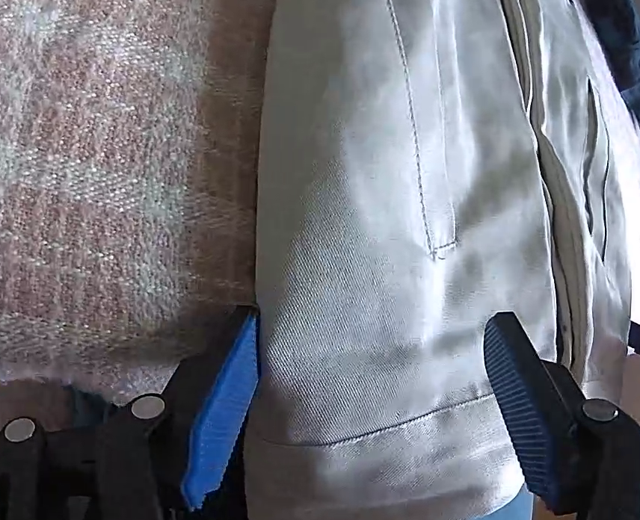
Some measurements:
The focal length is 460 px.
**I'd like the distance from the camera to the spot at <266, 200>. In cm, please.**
Around 12.7 cm.

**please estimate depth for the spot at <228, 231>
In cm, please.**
Around 13.7 cm.

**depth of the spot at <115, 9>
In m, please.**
Around 0.118 m.

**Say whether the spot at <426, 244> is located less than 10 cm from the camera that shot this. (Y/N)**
N.

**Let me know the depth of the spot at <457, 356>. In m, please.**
Around 0.145 m.

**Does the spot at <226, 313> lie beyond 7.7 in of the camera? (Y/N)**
N.

